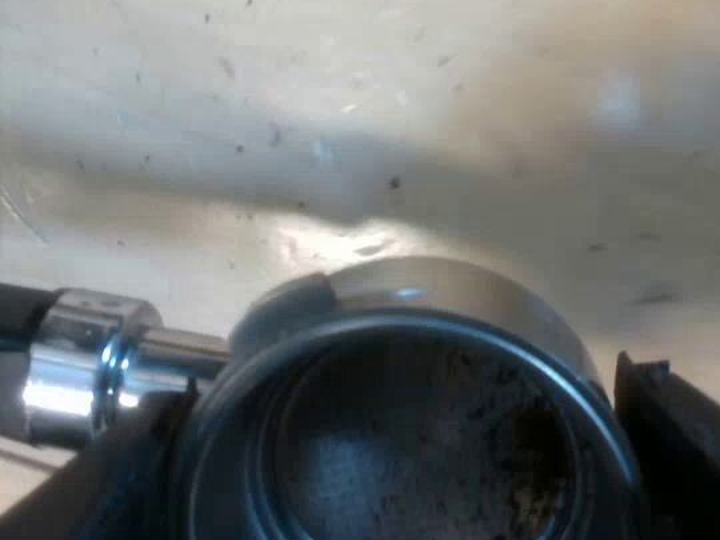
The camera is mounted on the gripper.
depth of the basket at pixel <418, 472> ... 127 millimeters
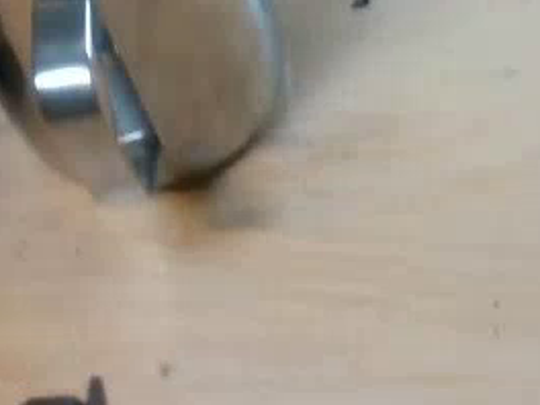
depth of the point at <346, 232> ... 328 millimeters
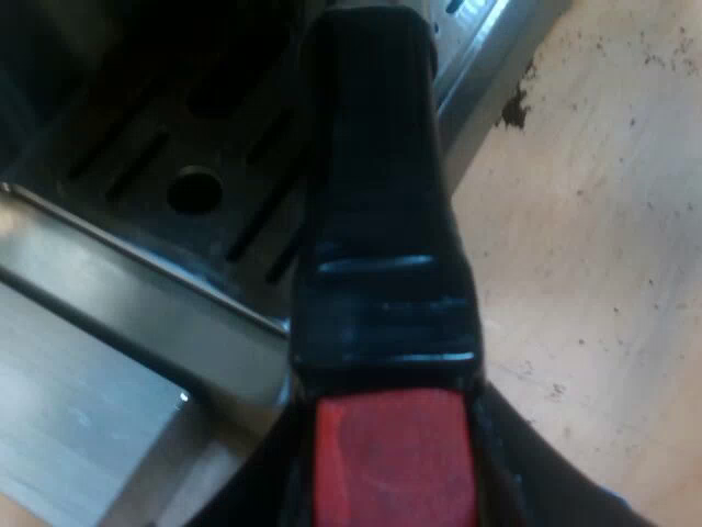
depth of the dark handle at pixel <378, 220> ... 100 millimeters
